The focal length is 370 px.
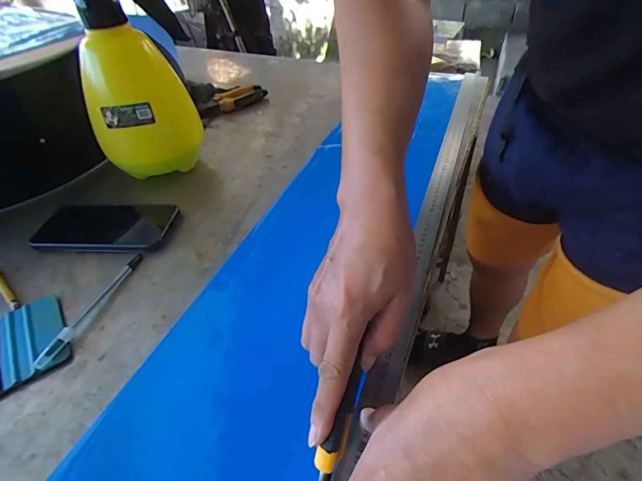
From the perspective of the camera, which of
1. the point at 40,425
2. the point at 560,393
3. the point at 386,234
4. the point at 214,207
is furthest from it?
the point at 214,207

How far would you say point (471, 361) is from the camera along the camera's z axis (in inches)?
7.99

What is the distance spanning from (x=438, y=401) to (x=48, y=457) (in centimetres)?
30.3

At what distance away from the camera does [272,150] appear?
2.060 feet

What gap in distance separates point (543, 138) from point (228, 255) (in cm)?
40.1

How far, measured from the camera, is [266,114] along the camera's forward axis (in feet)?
2.38

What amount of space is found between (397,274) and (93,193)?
0.48 m

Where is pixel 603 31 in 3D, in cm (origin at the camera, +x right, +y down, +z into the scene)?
(19.2, -14.3, 24.2)

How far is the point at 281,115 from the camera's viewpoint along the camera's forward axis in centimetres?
71.7

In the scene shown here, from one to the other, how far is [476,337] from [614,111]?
0.82 m

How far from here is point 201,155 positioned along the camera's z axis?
60.9cm

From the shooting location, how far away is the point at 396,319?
27.7 cm

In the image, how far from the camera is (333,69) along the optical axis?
870mm

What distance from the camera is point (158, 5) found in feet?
1.69

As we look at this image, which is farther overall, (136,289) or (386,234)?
(136,289)

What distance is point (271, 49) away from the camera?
182.2 cm

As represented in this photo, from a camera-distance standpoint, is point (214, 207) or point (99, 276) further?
point (214, 207)

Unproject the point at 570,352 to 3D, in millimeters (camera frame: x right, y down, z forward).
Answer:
(119, 54, 171)

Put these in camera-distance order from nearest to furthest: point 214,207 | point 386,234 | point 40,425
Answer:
point 386,234
point 40,425
point 214,207

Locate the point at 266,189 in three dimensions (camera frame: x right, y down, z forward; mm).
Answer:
(-76, -72, 538)

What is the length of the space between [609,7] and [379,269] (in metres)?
0.22

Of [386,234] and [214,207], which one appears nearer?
[386,234]

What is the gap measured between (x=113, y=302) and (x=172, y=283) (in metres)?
0.06
